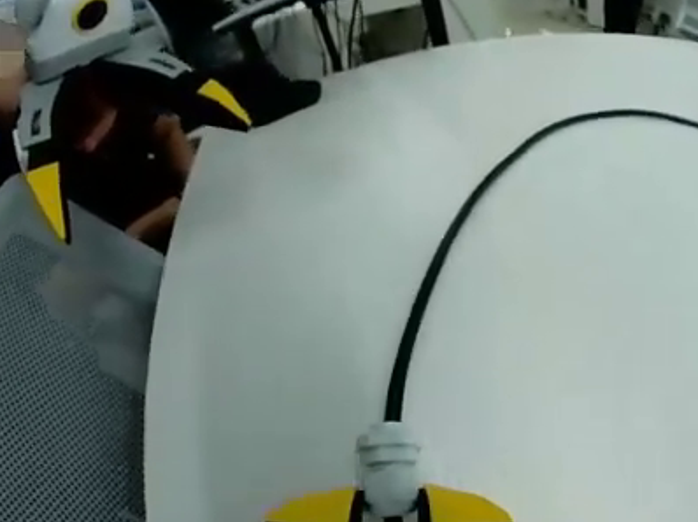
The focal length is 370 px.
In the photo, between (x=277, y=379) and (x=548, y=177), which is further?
(x=548, y=177)

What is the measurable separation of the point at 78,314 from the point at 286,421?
0.596 feet

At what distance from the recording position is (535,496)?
111 mm

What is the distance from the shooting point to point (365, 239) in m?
0.235

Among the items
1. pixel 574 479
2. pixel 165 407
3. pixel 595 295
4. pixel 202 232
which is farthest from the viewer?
pixel 202 232

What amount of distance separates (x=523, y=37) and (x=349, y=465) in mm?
609

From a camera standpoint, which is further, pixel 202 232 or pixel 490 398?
pixel 202 232

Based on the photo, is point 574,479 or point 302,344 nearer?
point 574,479

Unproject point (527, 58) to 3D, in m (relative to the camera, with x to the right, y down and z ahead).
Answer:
(0.222, -0.274, 0.393)

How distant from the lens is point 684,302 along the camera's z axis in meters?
0.139

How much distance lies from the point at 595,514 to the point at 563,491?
18 mm

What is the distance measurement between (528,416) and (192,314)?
214 mm

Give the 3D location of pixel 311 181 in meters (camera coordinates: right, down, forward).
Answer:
(-0.031, -0.066, 0.301)

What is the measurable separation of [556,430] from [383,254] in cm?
13.7

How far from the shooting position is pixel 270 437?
0.163 meters

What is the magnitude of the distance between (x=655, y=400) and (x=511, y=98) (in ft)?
0.997

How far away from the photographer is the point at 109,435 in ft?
0.606

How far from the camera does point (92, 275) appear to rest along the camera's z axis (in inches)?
9.50

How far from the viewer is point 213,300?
0.240 metres

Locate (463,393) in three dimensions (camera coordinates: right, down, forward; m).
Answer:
(0.051, 0.058, 0.151)

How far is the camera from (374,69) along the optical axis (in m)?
0.461

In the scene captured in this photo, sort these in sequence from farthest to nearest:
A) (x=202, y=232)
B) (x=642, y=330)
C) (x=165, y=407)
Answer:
(x=202, y=232), (x=165, y=407), (x=642, y=330)

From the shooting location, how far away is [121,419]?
19.9 centimetres
